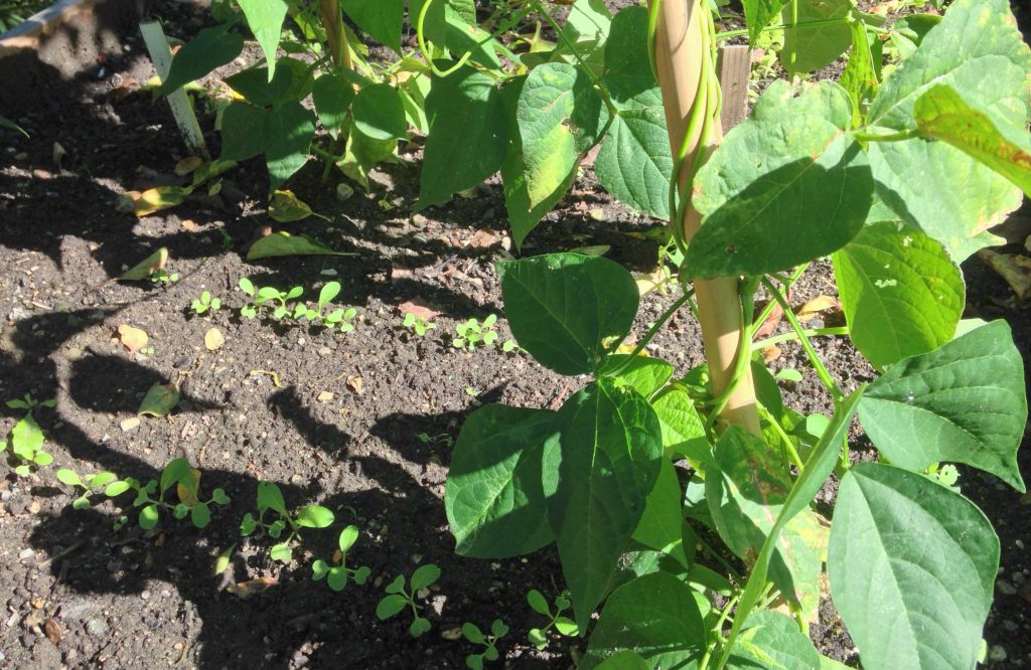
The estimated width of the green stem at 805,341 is 0.3 cm.
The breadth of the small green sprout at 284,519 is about 4.4 cm.
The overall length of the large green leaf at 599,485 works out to 11.2 cm.
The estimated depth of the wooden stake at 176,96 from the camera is 96.6 cm.
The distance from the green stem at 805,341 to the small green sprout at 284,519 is 35.8 cm.
